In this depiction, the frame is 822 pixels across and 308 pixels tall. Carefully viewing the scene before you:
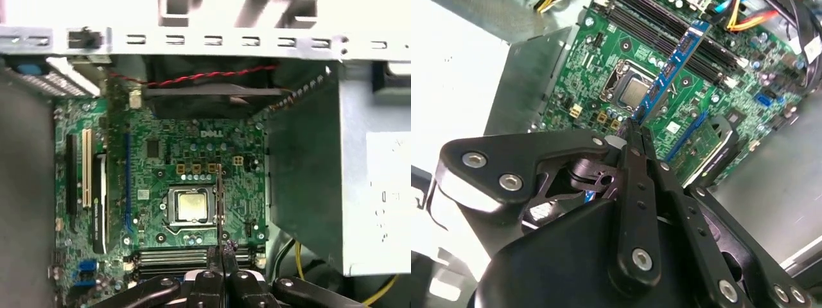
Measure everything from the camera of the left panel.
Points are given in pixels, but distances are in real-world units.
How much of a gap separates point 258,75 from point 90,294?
29.0 cm

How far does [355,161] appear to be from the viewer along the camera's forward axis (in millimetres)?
167

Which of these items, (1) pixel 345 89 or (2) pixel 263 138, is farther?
(2) pixel 263 138

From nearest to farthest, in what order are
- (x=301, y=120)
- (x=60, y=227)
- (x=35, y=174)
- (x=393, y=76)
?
1. (x=393, y=76)
2. (x=301, y=120)
3. (x=35, y=174)
4. (x=60, y=227)

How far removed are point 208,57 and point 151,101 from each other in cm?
6.1

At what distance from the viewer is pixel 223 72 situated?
0.155 metres

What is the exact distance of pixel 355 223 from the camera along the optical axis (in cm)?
16.7

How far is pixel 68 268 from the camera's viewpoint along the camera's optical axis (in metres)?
0.285

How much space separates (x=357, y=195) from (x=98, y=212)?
0.205 meters

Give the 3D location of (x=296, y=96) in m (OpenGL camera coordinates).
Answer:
(0.085, 0.056, -0.232)

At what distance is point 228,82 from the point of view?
0.528 feet

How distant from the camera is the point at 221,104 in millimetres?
204

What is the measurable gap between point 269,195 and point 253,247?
0.065m

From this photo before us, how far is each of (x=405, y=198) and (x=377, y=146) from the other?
40mm

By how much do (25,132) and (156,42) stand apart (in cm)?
18.3

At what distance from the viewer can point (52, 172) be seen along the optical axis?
0.944ft

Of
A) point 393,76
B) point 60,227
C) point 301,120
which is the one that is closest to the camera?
point 393,76

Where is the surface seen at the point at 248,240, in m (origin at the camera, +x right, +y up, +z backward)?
(0.053, -0.100, -0.305)

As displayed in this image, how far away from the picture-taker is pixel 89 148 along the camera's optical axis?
0.921ft

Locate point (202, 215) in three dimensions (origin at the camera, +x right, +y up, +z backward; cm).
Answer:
(-0.2, -6.8, -29.6)

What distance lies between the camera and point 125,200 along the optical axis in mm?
274

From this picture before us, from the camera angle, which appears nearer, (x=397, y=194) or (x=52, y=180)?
(x=397, y=194)

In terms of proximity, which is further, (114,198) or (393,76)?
(114,198)
